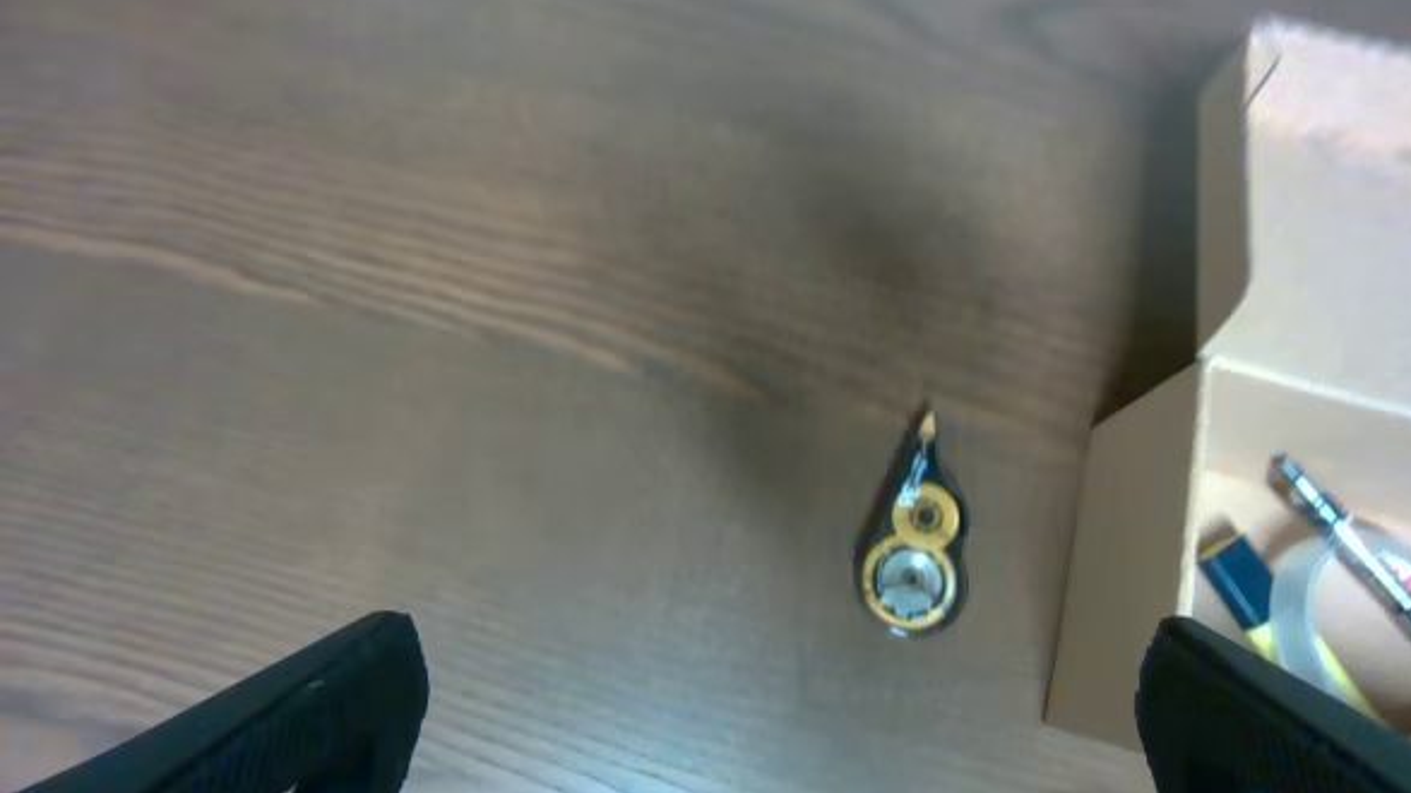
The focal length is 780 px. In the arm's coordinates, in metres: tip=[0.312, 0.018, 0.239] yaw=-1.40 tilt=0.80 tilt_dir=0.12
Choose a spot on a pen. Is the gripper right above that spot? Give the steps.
Pen: at (1301, 491)
Spot straight below the gripper: (741, 661)
Offset right in the image: about 0.236 m
Offset up in the image: about 0.069 m
Image right, in the arm's axes = (cos(yaw), sin(yaw)) = (cos(-1.40), sin(-1.40)) = (0.170, -0.985)
Image up, in the arm's axes = (-sin(yaw), cos(yaw)) = (0.985, 0.170)
Move = offset right * image right + offset up * image up = 0.236 * (0.170, -0.985) + 0.069 * (0.985, 0.170) = (0.108, -0.221) m
New position = tip + move = (0.312, 0.018) + (0.108, -0.221) = (0.420, -0.203) m
Length of the move = sqrt(0.108^2 + (-0.221)^2) = 0.246 m
Lined up (within 0.02 m)? 0.246 >= 0.02, so no
